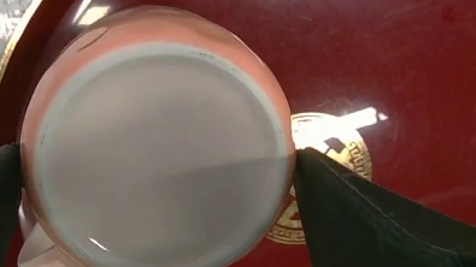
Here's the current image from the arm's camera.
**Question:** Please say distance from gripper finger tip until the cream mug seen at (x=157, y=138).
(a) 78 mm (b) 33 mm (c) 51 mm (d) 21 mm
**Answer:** d

